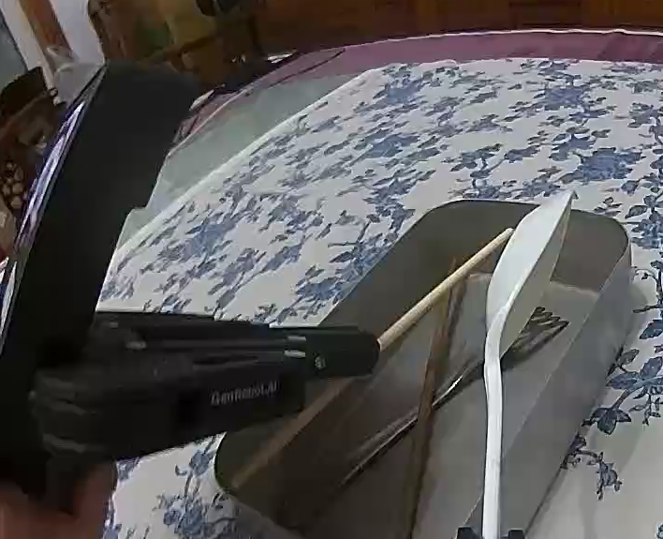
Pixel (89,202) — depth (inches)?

approx. 5.5 in

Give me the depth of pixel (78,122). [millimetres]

approx. 136 mm

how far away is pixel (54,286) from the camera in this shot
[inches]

approx. 5.4 in

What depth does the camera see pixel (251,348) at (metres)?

approx. 0.183 m

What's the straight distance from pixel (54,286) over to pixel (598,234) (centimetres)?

approx. 24.8 cm

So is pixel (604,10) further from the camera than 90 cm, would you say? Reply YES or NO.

YES

